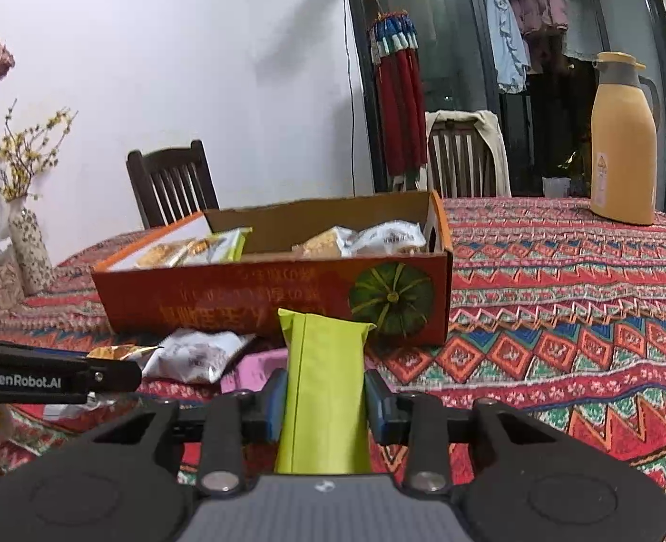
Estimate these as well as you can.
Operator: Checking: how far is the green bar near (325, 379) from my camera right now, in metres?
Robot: 0.127
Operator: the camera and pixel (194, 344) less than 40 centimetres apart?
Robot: yes
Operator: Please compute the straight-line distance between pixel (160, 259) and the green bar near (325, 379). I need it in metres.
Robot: 0.260
